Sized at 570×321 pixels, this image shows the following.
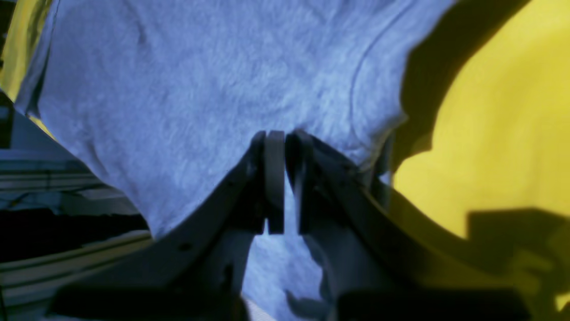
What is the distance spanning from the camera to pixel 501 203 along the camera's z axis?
0.105 m

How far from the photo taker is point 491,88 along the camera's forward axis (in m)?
0.107

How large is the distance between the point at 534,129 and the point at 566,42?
0.036m

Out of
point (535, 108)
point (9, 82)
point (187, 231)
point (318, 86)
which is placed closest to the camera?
point (187, 231)

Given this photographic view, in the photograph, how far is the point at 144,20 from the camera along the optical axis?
0.760ft

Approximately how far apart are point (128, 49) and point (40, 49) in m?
0.230

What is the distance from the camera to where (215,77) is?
0.187 metres

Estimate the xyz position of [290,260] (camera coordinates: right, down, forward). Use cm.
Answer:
(0.3, 6.2, 15.2)

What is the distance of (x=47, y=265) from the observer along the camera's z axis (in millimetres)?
225

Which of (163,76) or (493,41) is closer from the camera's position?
(493,41)

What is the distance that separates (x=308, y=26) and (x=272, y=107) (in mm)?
54

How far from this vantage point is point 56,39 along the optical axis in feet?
1.077

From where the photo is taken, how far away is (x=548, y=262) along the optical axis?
0.098 m

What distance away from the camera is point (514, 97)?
10.3 cm

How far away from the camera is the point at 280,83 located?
160 mm

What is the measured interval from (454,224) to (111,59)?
333 millimetres

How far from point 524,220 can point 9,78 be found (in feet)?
2.256

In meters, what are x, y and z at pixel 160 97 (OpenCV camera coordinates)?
(-0.113, -0.057, 0.220)

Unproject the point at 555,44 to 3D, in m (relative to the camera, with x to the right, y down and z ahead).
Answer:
(0.110, -0.047, 0.097)

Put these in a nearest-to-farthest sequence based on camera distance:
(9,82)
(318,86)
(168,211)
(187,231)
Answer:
(187,231) < (318,86) < (168,211) < (9,82)

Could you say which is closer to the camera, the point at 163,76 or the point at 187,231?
the point at 187,231

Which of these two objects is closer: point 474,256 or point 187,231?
point 187,231

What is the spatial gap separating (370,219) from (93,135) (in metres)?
0.324
